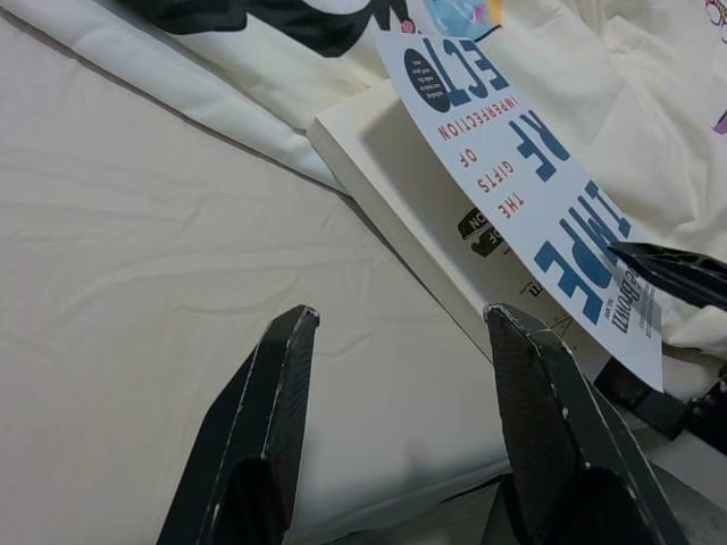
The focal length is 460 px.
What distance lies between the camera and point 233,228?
0.201 metres

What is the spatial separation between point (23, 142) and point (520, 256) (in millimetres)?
216

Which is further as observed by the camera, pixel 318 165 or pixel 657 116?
pixel 657 116

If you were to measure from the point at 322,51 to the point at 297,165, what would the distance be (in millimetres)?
62

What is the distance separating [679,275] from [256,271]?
21.7cm

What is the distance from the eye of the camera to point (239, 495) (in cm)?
6.7

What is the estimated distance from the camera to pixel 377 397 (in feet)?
0.635

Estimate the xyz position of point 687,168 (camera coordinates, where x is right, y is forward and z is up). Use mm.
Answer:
(215, 309, 71)

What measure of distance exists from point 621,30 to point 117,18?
369 millimetres

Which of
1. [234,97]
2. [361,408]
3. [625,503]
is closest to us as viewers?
[625,503]

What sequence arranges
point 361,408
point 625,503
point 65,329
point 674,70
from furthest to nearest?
1. point 674,70
2. point 361,408
3. point 65,329
4. point 625,503

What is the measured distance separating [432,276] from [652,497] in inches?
7.04

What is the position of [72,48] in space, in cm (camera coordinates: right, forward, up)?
(-13.3, 20.5, 10.1)

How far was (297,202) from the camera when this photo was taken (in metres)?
0.225

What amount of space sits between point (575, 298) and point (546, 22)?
211 mm

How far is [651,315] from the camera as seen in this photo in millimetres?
274

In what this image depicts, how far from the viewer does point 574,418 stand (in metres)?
0.071

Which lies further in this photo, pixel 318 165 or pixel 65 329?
pixel 318 165

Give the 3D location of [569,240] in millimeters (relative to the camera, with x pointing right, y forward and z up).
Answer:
(111, 254, 18)

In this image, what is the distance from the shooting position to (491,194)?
0.228 m

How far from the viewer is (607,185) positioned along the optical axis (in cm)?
30.5

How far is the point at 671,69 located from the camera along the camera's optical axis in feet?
1.182

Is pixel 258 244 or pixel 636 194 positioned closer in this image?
pixel 258 244
